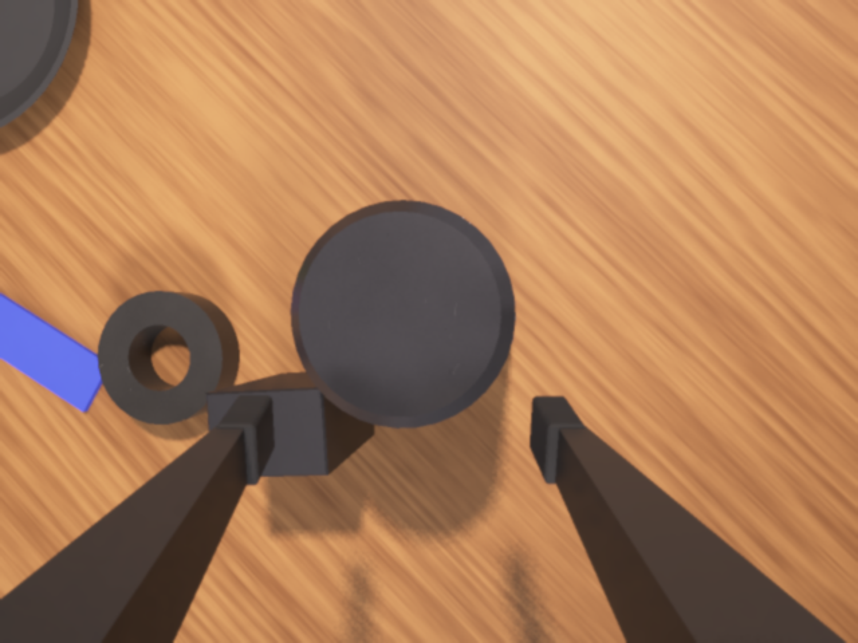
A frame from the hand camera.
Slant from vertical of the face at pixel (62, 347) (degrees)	90
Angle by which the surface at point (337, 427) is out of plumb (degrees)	0
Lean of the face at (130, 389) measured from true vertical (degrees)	90
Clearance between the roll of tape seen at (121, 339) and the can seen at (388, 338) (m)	0.073
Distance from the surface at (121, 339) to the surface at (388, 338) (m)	0.185
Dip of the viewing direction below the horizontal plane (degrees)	82
